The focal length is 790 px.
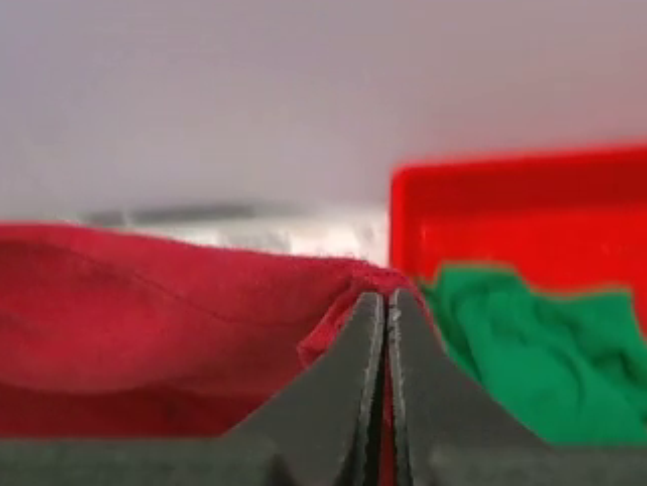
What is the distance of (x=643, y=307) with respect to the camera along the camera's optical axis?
2.285 feet

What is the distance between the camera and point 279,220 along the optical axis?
865 millimetres

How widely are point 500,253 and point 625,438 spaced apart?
26.0 cm

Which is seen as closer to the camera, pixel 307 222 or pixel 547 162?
pixel 547 162

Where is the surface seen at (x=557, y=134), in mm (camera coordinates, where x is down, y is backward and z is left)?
(-104, -737, -223)

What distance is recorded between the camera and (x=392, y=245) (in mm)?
711

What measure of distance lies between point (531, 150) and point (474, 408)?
0.703 meters

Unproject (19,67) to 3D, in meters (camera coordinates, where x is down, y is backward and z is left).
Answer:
(-0.163, -0.748, 0.280)

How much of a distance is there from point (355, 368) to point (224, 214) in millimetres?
798

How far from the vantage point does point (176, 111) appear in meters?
0.774

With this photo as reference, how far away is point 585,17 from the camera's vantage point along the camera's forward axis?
0.628m

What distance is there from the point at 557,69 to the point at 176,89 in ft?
1.148

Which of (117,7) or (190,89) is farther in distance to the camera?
(190,89)

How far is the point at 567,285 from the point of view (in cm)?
72.8

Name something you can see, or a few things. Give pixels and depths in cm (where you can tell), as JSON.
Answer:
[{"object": "green t-shirt", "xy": [545, 347], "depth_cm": 58.9}, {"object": "shirt", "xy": [13, 319]}]

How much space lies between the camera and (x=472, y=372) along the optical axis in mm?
592

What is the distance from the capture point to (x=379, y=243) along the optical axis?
817mm

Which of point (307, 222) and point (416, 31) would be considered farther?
point (307, 222)
